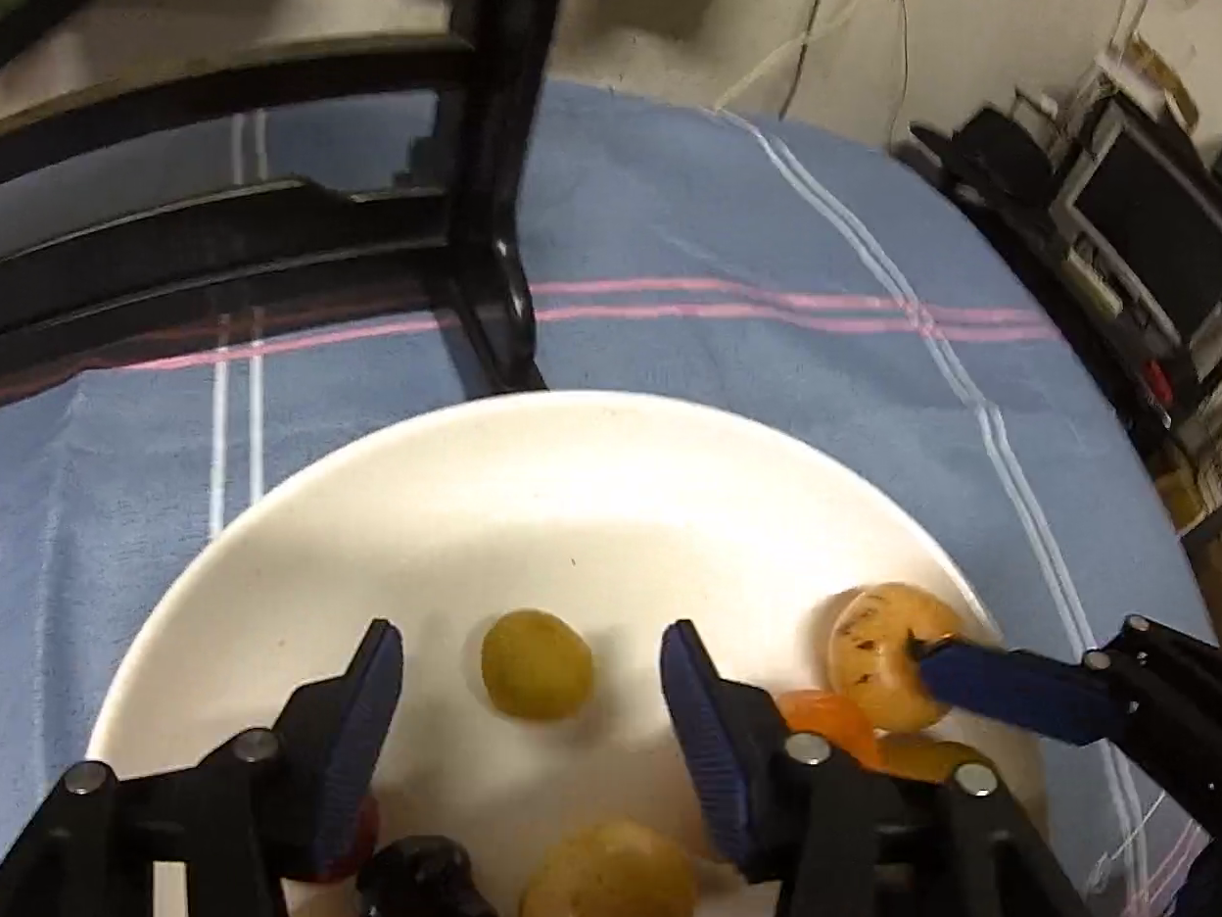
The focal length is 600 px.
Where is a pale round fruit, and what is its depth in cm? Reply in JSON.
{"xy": [607, 905], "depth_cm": 9.0}
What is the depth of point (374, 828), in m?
0.110
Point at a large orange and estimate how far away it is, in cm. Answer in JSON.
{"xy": [830, 714], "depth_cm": 12.1}
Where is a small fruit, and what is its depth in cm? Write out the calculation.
Location: (537, 666)
Edge pixels: (481, 665), (592, 665)
Size in pixels = 592 - 481 = 111 px
True size ~ 2.7 cm
Distance = focal length * true size / size in pixels = 600 * 2.7 / 111 = 14.6 cm
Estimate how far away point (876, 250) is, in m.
0.277
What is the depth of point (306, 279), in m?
0.177
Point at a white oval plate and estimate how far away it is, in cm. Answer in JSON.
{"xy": [624, 515], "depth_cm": 16.1}
